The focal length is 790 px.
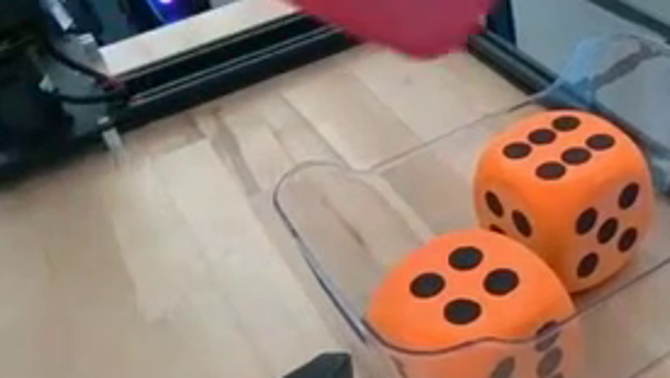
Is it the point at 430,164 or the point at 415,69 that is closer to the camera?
the point at 430,164

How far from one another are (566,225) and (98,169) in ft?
1.403

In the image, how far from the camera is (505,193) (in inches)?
16.81

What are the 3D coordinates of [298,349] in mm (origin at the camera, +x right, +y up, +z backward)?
(-20, -97, -486)

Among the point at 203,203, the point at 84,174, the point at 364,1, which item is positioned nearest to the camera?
the point at 364,1

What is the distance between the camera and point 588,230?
419 millimetres

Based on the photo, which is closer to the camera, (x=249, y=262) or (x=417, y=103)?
(x=249, y=262)

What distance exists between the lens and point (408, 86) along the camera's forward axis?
70.2cm

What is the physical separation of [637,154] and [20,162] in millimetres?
500

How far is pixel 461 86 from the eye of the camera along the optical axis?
0.683 metres

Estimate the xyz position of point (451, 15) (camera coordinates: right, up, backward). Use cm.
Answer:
(4.5, 6.6, -30.5)

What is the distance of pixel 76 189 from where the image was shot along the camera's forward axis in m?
0.684

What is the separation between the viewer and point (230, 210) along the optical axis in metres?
0.615

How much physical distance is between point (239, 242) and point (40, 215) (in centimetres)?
17.6

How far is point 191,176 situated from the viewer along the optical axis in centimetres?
66.3

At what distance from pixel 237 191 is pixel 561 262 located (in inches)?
11.46

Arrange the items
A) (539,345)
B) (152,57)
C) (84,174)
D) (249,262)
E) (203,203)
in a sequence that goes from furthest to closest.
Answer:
(152,57), (84,174), (203,203), (249,262), (539,345)

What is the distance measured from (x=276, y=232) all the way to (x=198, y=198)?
8.5 centimetres

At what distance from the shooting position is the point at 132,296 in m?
0.563

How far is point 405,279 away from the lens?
0.387 m

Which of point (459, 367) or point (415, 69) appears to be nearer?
point (459, 367)

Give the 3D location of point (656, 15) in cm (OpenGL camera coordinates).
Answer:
(103.3, 56.6, -246.0)

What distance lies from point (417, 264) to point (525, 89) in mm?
312
